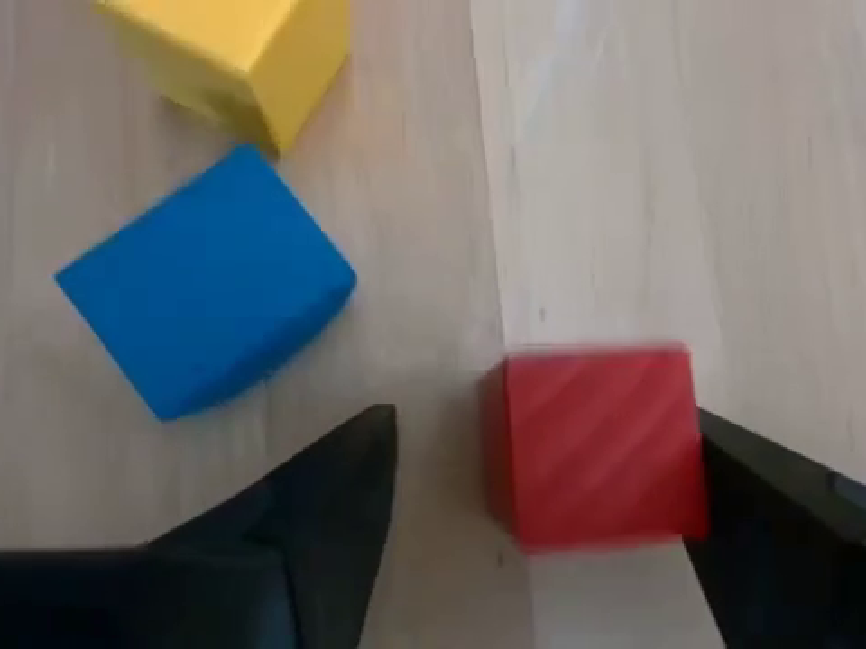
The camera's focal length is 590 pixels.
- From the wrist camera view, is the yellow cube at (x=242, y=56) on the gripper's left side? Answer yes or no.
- Yes.
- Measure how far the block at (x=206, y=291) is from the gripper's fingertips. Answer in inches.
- 2.3 inches.
